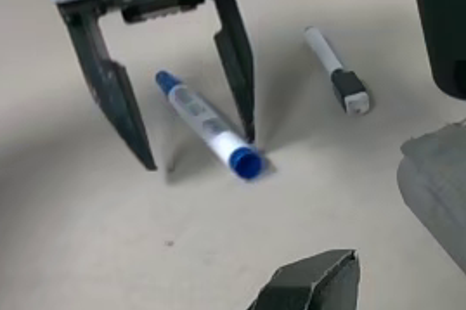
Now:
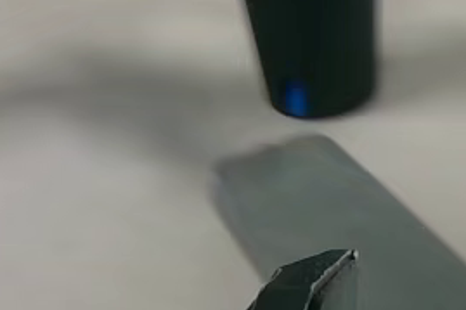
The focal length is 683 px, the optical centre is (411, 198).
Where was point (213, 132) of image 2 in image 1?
[387, 118]
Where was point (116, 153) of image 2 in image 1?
[295, 142]
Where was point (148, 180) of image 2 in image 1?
[328, 167]
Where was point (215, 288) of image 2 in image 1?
[406, 272]
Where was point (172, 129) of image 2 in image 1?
[346, 117]
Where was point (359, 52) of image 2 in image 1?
out of view
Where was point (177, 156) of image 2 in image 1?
[354, 143]
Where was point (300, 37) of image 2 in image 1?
out of view
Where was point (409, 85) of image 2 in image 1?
out of view
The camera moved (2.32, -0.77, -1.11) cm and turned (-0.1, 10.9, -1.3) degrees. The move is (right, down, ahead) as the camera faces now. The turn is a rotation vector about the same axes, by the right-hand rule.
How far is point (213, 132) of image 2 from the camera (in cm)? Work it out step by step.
Match in image 1: (387, 118)
Lens distortion: small
Corrected for the turn = (387, 118) rotated by (0.1, -10.9, 1.3) degrees = (256, 113)
Shift in x = 256 - 213 = 43 px
Pixels from centre = 256 - 411 = -155 px
Depth = (focal length · move right - pixels from centre · move ahead) / shift = (683 · 2.32 - (-155) · (-1.11)) / 43 = (1584.56 - 172.05) / 43 = 1412.51 / 43 = 32.8 cm
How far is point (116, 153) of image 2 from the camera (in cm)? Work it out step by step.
Match in image 1: (295, 142)
Lens distortion: small
Corrected for the turn = (295, 142) rotated by (0.1, -10.9, 1.3) degrees = (157, 134)
Shift in x = 157 - 116 = 41 px
Pixels from centre = 157 - 411 = -254 px
Depth = (focal length · move right - pixels from centre · move ahead) / shift = (683 · 2.32 - (-254) · (-1.11)) / 41 = (1584.56 - 281.94) / 41 = 1302.62 / 41 = 31.8 cm
